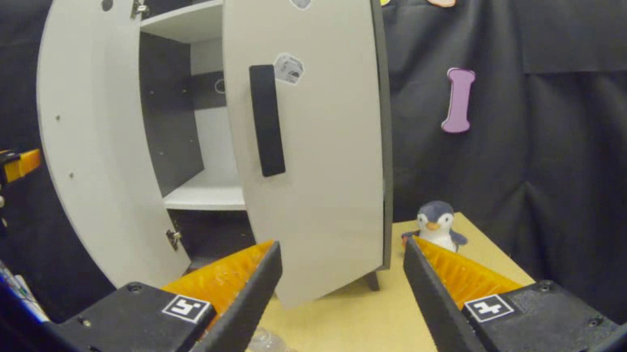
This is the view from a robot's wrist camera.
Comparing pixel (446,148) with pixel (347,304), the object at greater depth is pixel (446,148).
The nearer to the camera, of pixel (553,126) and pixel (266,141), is pixel (266,141).
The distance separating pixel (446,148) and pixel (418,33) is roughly 53.8 centimetres.
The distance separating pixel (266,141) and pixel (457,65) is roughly 89.5 centimetres.
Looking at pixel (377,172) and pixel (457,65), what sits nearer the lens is pixel (377,172).
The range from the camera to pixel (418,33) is 77.5 centimetres.
